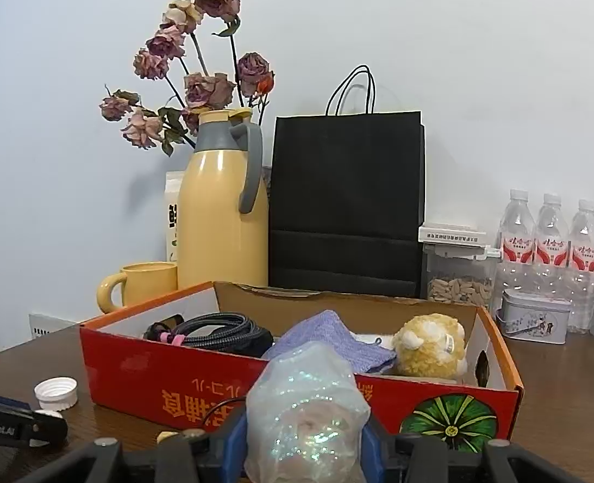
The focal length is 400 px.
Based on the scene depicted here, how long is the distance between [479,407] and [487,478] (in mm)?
147

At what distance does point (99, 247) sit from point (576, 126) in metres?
1.131

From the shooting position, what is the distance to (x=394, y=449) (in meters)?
0.092

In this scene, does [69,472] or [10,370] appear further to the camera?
[10,370]

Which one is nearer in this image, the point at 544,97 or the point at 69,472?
the point at 69,472

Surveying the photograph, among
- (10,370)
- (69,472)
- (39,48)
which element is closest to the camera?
(69,472)

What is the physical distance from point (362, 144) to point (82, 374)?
508mm

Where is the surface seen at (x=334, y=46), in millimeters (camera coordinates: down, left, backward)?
(-393, -71, -740)

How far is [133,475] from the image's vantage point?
78 mm

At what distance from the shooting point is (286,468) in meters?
0.104

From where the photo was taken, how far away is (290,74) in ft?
2.550

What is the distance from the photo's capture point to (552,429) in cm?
26.5

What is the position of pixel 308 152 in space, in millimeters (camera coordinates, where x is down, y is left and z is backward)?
(-151, -19, -667)

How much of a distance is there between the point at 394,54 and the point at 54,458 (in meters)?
0.783

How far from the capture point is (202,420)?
0.257 meters

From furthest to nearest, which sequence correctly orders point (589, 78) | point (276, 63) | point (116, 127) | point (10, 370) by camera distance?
point (116, 127)
point (276, 63)
point (589, 78)
point (10, 370)

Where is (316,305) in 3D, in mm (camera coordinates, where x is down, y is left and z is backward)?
(74, -22, -463)

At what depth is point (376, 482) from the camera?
3.34 inches

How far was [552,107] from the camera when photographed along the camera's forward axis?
0.596m

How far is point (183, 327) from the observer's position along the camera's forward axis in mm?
382

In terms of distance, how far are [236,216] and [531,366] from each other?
43.4cm

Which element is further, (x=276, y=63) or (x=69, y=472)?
(x=276, y=63)

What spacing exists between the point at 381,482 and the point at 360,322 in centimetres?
36.8
